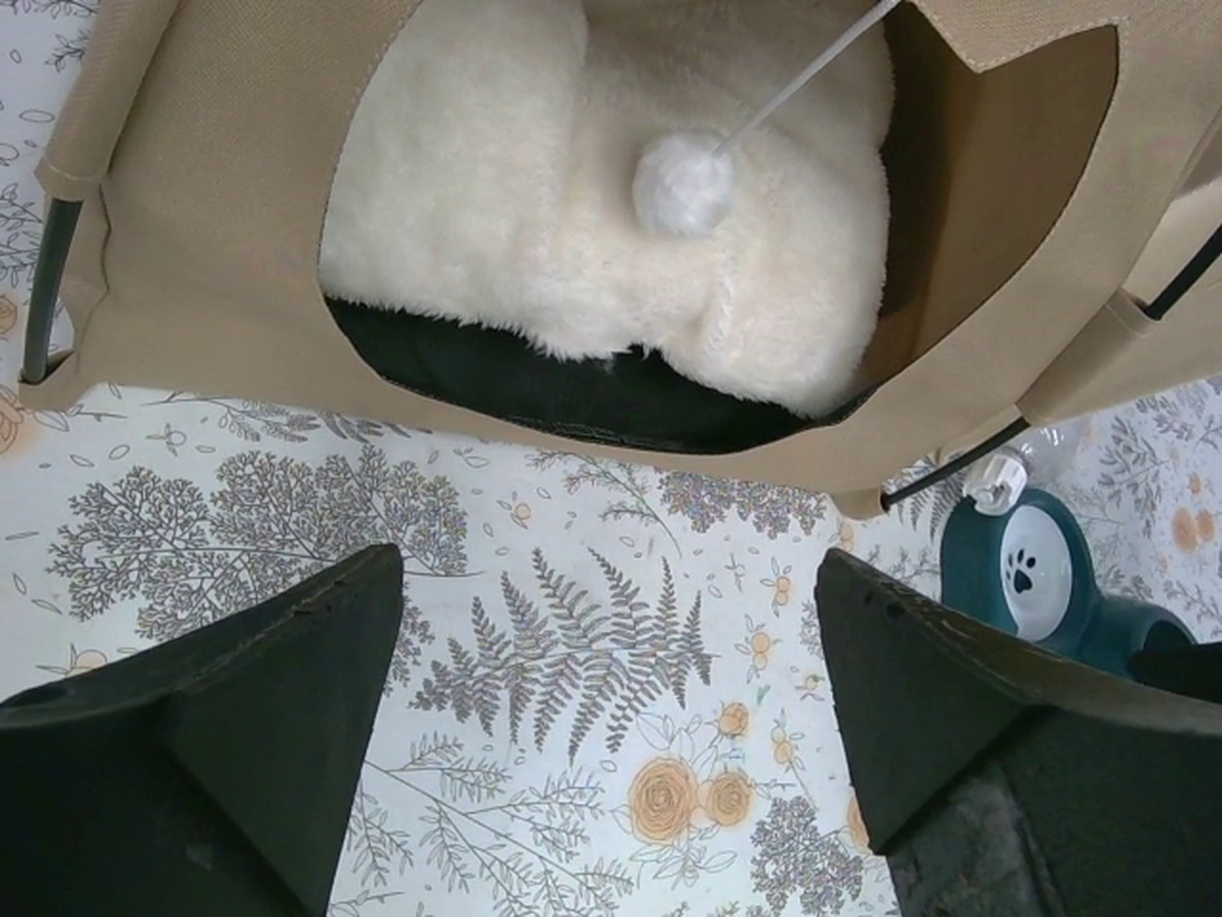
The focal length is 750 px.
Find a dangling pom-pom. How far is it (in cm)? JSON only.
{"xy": [684, 170], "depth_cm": 25.7}
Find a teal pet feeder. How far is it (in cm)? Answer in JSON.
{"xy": [1016, 568], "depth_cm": 49.7}
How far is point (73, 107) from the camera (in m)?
0.150
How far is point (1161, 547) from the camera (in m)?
0.630
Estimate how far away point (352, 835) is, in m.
0.298
